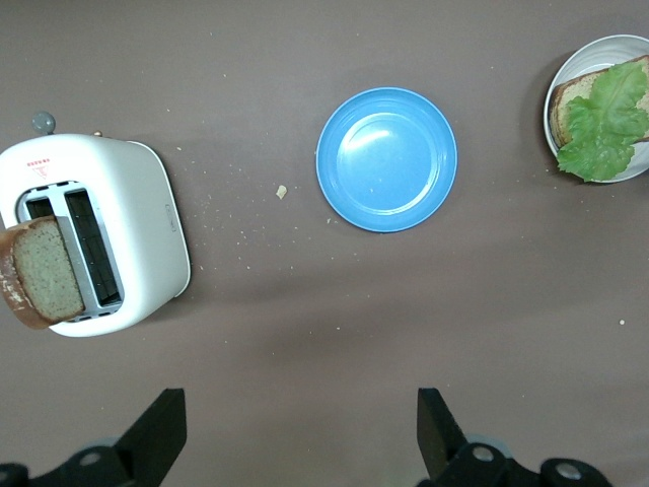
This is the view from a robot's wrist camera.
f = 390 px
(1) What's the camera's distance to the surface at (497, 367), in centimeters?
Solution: 63.0cm
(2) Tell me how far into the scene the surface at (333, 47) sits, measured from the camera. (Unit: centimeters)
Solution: 54.5cm
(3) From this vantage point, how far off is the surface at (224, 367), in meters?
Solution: 0.617m
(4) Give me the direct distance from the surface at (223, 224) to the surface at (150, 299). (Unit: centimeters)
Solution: 16.7cm
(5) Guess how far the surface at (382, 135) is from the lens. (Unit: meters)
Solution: 0.557m
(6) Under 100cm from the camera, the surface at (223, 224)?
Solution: Yes
